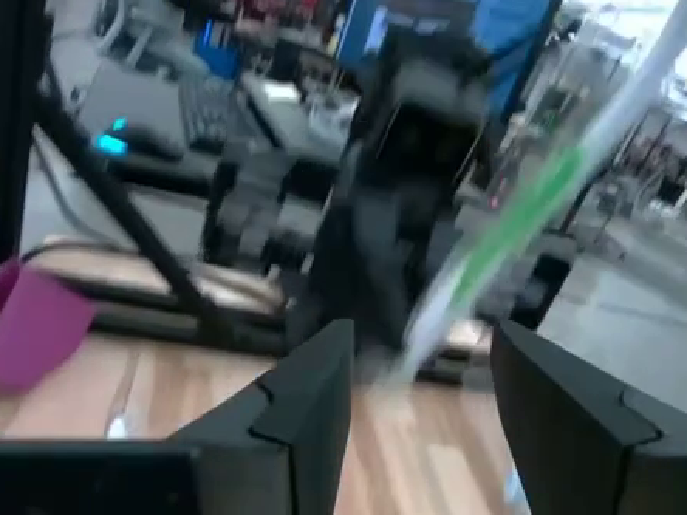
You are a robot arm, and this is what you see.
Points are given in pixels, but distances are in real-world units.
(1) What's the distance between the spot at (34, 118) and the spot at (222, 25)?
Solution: 346.0 centimeters
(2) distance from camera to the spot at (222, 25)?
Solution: 349.6 centimeters
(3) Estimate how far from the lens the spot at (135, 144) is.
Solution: 81.6 centimeters
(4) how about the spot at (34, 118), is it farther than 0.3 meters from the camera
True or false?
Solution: true
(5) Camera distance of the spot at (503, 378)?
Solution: 9.5 centimeters
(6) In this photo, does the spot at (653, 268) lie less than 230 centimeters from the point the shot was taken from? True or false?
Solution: false
